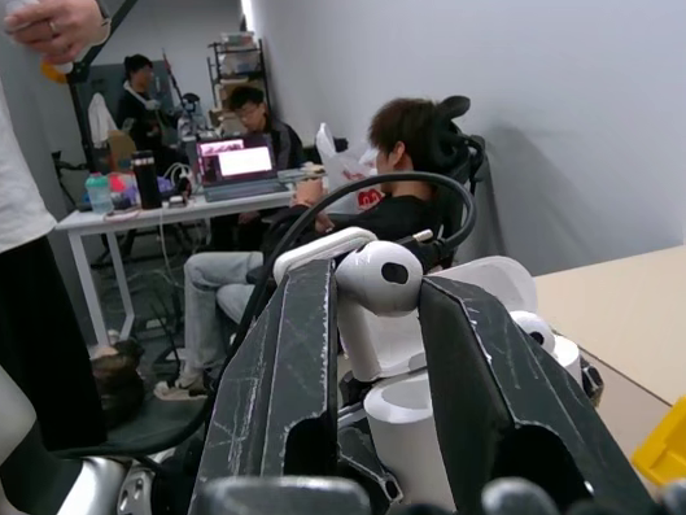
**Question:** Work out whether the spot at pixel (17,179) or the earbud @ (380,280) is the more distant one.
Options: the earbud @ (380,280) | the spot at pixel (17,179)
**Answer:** the spot at pixel (17,179)

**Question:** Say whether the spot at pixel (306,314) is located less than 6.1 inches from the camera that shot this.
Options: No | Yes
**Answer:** Yes

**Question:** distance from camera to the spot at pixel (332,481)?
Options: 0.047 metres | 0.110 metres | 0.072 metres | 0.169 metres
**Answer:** 0.047 metres

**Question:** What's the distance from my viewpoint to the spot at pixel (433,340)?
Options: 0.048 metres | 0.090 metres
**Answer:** 0.090 metres

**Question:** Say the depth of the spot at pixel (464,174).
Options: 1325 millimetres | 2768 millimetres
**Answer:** 1325 millimetres

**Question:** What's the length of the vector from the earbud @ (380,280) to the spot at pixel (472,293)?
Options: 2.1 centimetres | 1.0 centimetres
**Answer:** 2.1 centimetres

